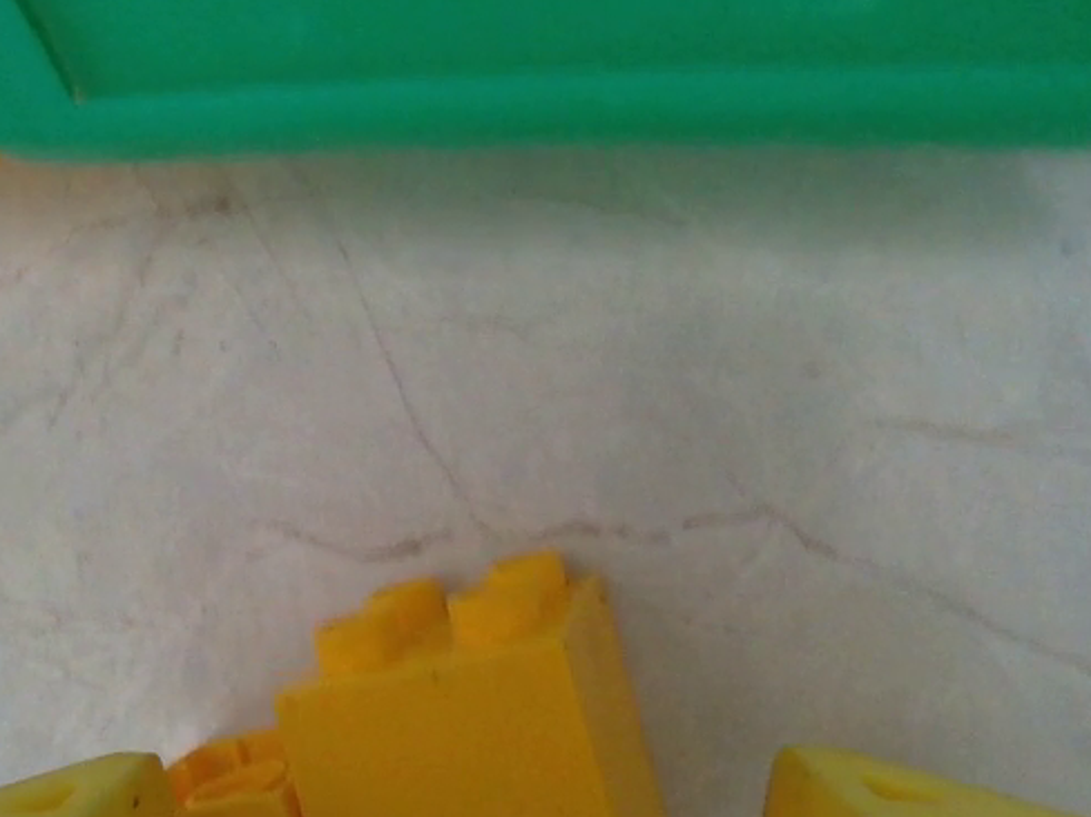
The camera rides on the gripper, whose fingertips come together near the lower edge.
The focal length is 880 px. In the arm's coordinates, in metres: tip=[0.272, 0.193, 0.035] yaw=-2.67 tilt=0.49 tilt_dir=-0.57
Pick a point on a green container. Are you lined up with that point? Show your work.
Green container: at (529, 108)
Where the gripper would land: (465, 795)
Gap right in the picture ≈ 0.010 m
Gap up in the picture ≈ 0.067 m
Picture right, in the arm's axes = (cos(yaw), sin(yaw)) = (cos(-2.67), sin(-2.67)) = (-0.891, -0.454)
Picture up, in the arm's axes = (-sin(yaw), cos(yaw)) = (0.454, -0.891)
Move = gap right × picture right + gap up × picture up = 0.010 × (-0.891, -0.454) + 0.067 × (0.454, -0.891) = (0.022, -0.064) m
New position = tip + move = (0.272, 0.193) + (0.022, -0.064) = (0.294, 0.129) m
Length of the move = √(0.022² + (-0.064)²) = 0.068 m
Lined up (within 0.02 m)? 0.068 ≥ 0.02, so no
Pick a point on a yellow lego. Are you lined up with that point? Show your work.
Yellow lego: at (474, 800)
Where the gripper would land: (465, 795)
Gap right in the picture ≈ 0.004 m
Gap up in the picture ≈ 0.003 m
Picture right, in the arm's axes = (cos(yaw), sin(yaw)) = (cos(-2.67), sin(-2.67)) = (-0.891, -0.454)
Picture up, in the arm's axes = (-sin(yaw), cos(yaw)) = (0.454, -0.891)
Move = gap right × picture right + gap up × picture up = 0.004 × (-0.891, -0.454) + 0.003 × (0.454, -0.891) = (-0.002, -0.004) m
New position = tip + move = (0.272, 0.193) + (-0.002, -0.004) = (0.270, 0.189) m
Length of the move = √((-0.002)² + (-0.004)²) = 0.004 m
Lined up (within 0.02 m)? 0.004 < 0.02, so yes
